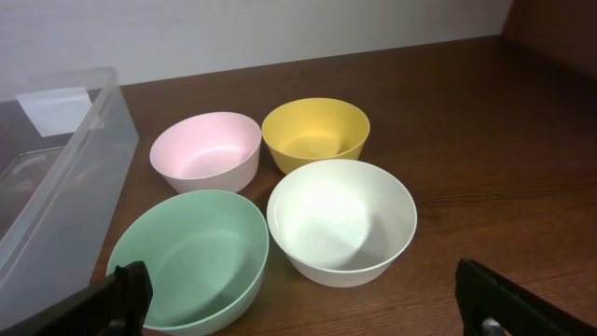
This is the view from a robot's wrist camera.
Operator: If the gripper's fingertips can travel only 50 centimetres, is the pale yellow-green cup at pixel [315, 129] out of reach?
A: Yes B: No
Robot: B: No
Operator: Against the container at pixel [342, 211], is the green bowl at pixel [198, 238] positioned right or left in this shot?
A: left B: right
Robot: A: left
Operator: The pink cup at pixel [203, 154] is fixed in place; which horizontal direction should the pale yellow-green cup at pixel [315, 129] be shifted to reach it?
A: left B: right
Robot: A: left
